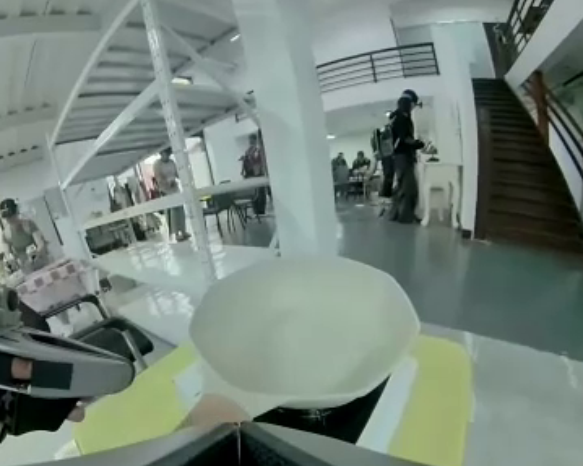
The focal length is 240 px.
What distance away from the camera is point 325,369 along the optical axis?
329 millimetres

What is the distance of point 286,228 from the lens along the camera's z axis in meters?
1.232

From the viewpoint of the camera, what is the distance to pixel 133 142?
1.301 meters

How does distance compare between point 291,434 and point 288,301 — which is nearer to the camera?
point 291,434

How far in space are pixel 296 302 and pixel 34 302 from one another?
2073 millimetres

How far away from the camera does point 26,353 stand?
0.286 ft

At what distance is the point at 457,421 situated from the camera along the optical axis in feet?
0.964

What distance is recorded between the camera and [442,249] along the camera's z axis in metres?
2.267

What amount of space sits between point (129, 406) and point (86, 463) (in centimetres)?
50.0

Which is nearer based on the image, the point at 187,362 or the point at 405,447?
the point at 405,447

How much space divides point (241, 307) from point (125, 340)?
0.768 m

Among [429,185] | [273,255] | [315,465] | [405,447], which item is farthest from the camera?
[429,185]

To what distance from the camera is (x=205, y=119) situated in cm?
137.7

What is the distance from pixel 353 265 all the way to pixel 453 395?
0.295m

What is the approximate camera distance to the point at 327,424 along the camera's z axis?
9.68 inches

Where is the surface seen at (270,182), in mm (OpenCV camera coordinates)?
(-96, -241, 1206)

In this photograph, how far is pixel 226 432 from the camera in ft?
0.231

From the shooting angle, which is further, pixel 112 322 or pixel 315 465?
pixel 112 322

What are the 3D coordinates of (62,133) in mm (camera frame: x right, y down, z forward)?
(-1757, -954, 1504)

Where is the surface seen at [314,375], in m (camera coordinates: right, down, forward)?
(0.041, 0.205, 0.322)

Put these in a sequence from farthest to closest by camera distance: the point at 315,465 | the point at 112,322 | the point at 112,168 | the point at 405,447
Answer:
the point at 112,168
the point at 112,322
the point at 405,447
the point at 315,465

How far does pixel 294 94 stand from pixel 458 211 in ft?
8.055

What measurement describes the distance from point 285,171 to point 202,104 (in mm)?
516
